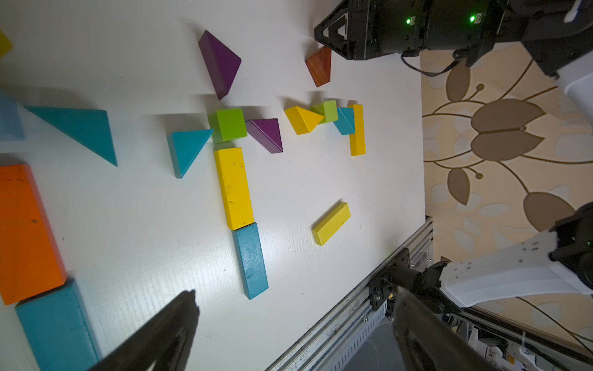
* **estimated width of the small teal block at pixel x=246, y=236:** 3.1 centimetres
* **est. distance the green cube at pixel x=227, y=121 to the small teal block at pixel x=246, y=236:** 12.9 centimetres
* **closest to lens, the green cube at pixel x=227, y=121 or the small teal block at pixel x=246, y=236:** the green cube
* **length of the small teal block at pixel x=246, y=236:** 8.8 centimetres
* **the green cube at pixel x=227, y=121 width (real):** 3.8 centimetres
